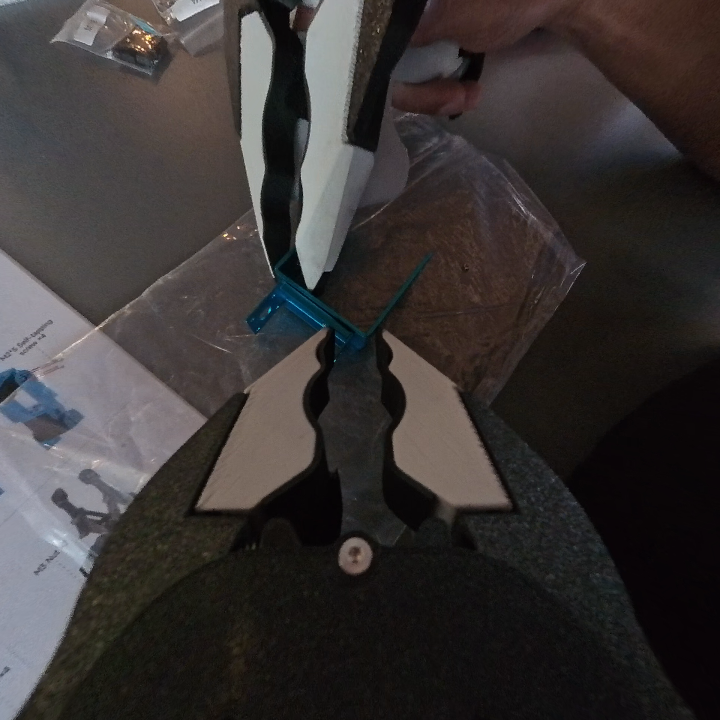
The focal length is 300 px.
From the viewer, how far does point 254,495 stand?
65mm

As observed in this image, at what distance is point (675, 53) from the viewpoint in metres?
0.168

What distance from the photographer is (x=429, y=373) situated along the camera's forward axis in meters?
0.103

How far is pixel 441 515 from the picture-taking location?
6.4cm

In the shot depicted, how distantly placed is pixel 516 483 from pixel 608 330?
18.1cm

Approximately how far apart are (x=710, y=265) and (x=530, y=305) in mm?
153

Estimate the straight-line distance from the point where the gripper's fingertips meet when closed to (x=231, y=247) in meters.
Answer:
0.089

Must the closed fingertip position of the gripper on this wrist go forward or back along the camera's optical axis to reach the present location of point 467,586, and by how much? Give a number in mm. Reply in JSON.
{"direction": "back", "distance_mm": 105}

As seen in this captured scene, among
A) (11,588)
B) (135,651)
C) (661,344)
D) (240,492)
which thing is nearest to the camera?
(135,651)

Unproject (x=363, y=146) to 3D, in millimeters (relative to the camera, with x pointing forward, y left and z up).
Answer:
(105, -1, 75)

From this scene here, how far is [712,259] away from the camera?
0.719 feet

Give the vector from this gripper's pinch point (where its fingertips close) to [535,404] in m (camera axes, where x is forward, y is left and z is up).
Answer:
(0.020, -0.101, -0.040)

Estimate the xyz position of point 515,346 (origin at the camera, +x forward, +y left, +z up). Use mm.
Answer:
(180, -93, 8)

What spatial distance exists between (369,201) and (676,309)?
0.730ft

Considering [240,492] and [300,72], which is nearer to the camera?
[240,492]

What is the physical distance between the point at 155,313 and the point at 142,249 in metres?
0.038

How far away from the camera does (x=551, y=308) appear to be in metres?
0.190

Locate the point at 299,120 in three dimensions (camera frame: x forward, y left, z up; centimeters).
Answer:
(13.6, 2.7, 10.8)

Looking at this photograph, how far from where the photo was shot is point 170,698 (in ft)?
0.124

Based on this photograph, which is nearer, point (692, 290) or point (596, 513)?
point (596, 513)

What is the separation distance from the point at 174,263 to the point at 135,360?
0.055 m

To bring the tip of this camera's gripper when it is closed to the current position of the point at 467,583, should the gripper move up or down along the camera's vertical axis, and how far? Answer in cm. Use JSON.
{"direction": "down", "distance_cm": 5.0}

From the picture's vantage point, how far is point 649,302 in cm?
20.2

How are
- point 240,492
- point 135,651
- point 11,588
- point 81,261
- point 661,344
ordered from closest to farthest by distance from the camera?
point 135,651
point 240,492
point 11,588
point 81,261
point 661,344

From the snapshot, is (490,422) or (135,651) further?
(490,422)

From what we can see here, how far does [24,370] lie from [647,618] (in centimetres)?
31.4

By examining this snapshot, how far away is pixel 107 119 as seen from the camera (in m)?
0.177
